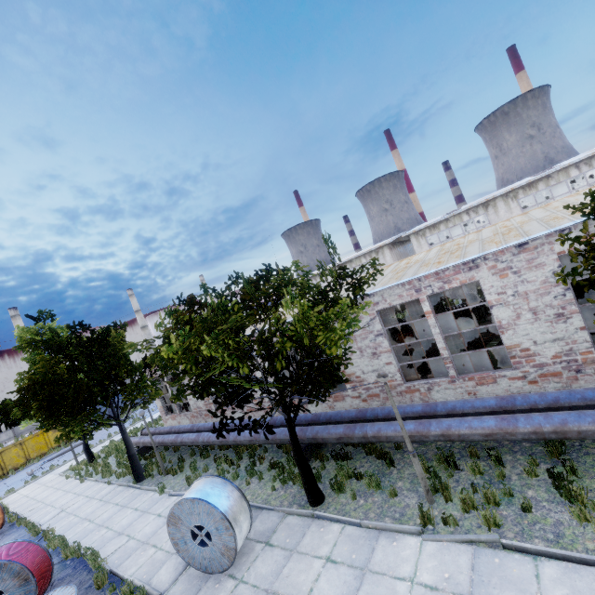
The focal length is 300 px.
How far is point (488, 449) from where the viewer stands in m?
7.66

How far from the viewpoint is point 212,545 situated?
7.58m

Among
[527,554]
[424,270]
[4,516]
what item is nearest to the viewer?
[527,554]

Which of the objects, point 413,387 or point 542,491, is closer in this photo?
point 542,491

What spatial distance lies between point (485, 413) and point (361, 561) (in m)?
4.90

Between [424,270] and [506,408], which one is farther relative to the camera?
[424,270]

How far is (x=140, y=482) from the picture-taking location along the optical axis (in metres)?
15.2

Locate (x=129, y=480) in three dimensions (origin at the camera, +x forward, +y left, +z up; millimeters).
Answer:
(16047, 9051, -9854)

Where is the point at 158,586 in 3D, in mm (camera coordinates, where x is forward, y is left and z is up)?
(7965, 3721, -7728)

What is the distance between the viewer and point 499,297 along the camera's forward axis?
372 inches

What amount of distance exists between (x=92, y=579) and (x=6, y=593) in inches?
82.1

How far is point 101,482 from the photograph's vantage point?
1730 centimetres

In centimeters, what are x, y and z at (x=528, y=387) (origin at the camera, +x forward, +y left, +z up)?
(954, -741, -288)

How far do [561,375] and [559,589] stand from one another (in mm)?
6180

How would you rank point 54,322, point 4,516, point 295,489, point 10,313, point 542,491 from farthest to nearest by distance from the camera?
point 10,313
point 54,322
point 4,516
point 295,489
point 542,491

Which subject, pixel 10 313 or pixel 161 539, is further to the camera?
pixel 10 313

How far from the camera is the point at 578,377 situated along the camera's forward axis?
880 cm

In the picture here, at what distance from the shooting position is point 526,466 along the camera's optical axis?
6.95 metres

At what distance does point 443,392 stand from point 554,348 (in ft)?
12.1

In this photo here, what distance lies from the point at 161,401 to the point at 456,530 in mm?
21703

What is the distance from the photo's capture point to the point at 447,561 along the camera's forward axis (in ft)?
19.1

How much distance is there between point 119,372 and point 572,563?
1517 cm

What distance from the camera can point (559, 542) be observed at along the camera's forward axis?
212 inches
